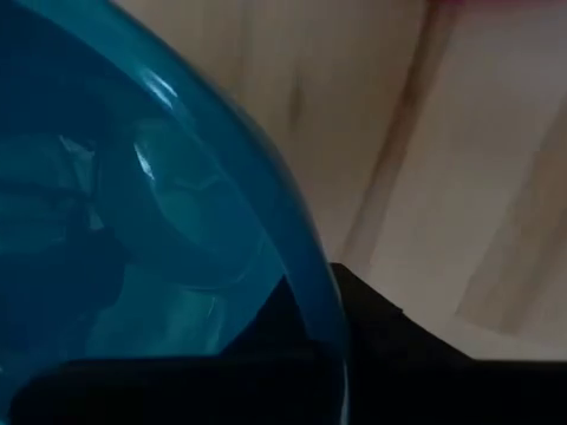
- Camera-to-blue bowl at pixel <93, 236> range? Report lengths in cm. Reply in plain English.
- Approximately 15.1cm.
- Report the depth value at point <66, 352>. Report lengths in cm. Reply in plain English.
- Depth: 14.9cm.
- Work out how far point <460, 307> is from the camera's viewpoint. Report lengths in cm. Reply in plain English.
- Estimated at 16.4cm.
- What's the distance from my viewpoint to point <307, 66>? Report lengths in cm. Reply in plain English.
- I'd estimate 14.1cm.
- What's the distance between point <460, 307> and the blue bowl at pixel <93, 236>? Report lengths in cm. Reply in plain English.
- That's roughly 15.5cm.
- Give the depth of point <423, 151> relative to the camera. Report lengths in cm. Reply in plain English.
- 14.2cm, roughly.
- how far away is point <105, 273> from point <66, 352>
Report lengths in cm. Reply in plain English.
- I get 3.3cm.
